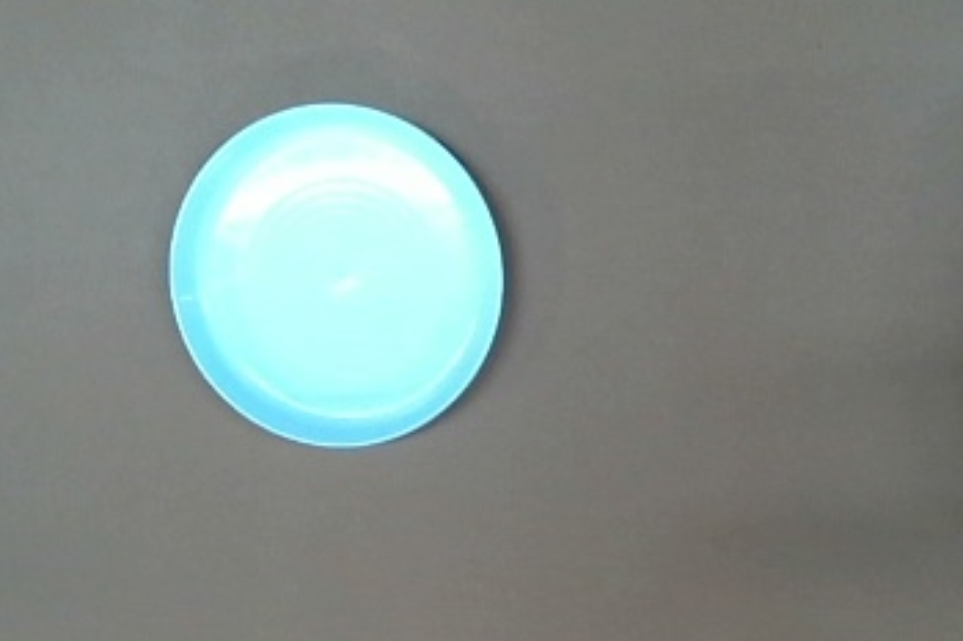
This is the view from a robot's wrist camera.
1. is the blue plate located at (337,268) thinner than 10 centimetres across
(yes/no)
no
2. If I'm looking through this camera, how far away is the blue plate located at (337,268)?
That's 59.5 centimetres.
